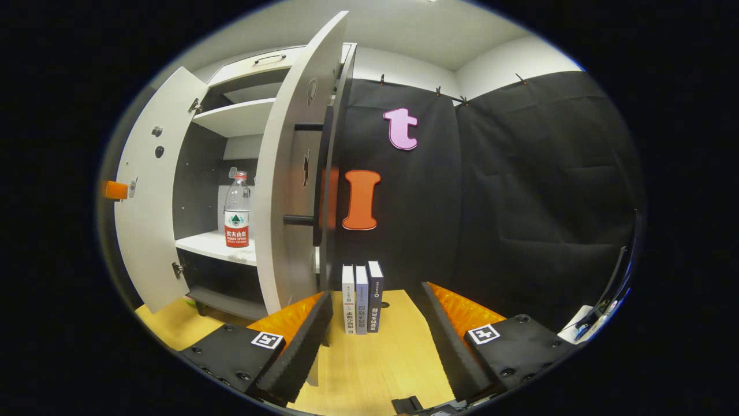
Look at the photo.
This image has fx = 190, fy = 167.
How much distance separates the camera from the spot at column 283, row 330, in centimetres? 7.5 centimetres
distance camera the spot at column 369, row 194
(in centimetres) 78.4 centimetres
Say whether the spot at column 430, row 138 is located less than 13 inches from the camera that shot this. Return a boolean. False
